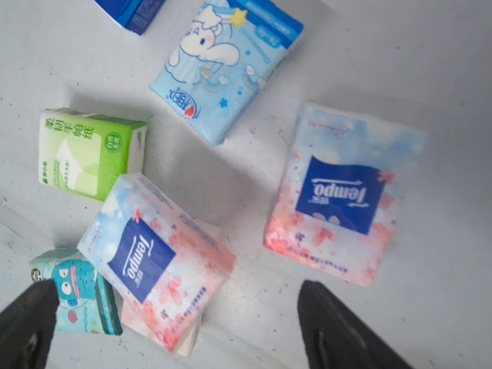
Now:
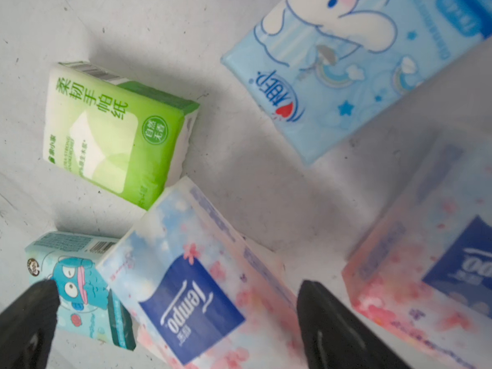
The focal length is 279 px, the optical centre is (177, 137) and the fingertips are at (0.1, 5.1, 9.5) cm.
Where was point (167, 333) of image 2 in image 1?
[128, 280]
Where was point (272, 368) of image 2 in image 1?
[198, 286]
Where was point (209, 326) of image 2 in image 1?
[154, 265]
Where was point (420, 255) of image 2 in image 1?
[289, 192]
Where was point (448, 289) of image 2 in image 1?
[311, 211]
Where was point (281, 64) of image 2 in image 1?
[182, 83]
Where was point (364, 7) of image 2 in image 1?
[219, 41]
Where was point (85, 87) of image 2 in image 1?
[64, 122]
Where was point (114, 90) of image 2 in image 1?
[84, 120]
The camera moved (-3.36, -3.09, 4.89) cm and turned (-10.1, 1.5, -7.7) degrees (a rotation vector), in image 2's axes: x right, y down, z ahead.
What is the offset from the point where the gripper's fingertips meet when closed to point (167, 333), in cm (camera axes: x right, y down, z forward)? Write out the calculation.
Same point in image 1: (128, 280)
Lens distortion: small
Corrected for the turn = (128, 280) rotated by (10.1, -1.5, 7.7) degrees = (110, 216)
Shift in y = 216 - 333 = -117 px
Pixels from centre = 216 - 137 = 79 px
Depth = (focal length * move down - pixels from centre * move ahead) / shift = (279 * (-3.09) - 79 * 4.89) / (-117) = (-862.11 - 386.31) / (-117) = -1248.42 / (-117) = 10.7 cm
Right of the camera: about -0.4 cm
Down from the camera: about 7.0 cm
Offset = (right, down, depth) - fingertips = (-0.4, 7.0, 10.7) - (0.1, 5.1, 9.5) = (-0.5, 1.9, 1.2) cm
Is that point where the fingertips would close? no
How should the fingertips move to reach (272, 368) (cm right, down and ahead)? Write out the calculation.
Same point in image 1: (198, 286)
Lens distortion: small
Corrected for the turn = (198, 286) rotated by (10.1, -1.5, 7.7) degrees = (174, 229)
Shift in y = 229 - 368 = -139 px
Pixels from centre = 229 - 137 = 92 px
Depth = (focal length * move down - pixels from centre * move ahead) / shift = (279 * (-3.09) - 92 * 4.89) / (-139) = (-862.11 - 449.88) / (-139) = -1311.99 / (-139) = 9.4 cm
Right of the camera: about 3.2 cm
Down from the camera: about 7.3 cm
Offset = (right, down, depth) - fingertips = (3.2, 7.3, 9.4) - (0.1, 5.1, 9.5) = (3.1, 2.2, -0.1) cm
Is that point where the fingertips would close? no
